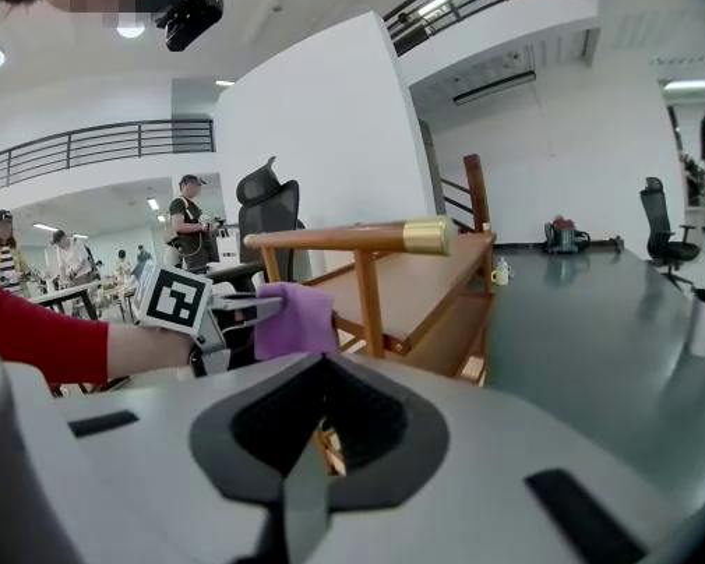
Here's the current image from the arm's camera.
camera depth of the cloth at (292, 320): 0.31 m
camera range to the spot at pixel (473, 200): 1.83 m
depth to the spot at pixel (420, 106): 2.56 m
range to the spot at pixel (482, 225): 1.87 m
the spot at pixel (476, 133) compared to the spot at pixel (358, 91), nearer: the spot at pixel (358, 91)
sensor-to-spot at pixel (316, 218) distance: 1.46 m
